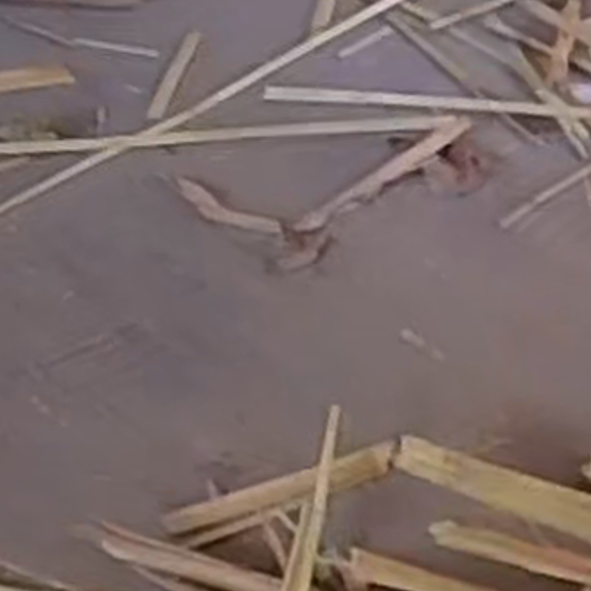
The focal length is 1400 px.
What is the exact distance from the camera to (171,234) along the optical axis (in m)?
0.717

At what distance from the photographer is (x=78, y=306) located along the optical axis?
678mm

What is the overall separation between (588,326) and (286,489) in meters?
0.181

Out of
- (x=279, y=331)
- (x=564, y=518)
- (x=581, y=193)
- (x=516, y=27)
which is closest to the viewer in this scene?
(x=564, y=518)

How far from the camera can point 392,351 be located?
67.1 cm

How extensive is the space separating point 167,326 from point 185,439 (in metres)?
0.069

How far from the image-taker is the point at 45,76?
802mm

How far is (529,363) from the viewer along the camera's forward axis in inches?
26.63

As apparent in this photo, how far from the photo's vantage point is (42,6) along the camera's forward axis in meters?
0.833

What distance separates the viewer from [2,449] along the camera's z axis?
0.615 m

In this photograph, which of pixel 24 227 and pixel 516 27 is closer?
pixel 24 227

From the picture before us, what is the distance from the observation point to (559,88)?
31.64 inches

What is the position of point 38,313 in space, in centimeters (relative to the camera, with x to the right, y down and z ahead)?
(-12.4, 0.9, 67.2)

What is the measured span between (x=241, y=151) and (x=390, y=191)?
0.084 metres

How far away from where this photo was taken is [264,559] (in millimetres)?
590

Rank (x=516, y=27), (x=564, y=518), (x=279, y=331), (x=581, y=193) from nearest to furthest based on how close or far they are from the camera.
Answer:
(x=564, y=518) → (x=279, y=331) → (x=581, y=193) → (x=516, y=27)

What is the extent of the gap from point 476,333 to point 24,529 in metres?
0.237

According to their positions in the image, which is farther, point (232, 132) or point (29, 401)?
point (232, 132)

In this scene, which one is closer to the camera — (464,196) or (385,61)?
(464,196)

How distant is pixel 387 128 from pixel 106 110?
159 mm

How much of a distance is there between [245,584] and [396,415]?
0.389ft

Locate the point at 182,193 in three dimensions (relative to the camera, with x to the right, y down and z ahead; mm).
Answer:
(-60, -54, 739)

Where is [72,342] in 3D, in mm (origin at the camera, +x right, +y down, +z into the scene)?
(-106, 22, 664)
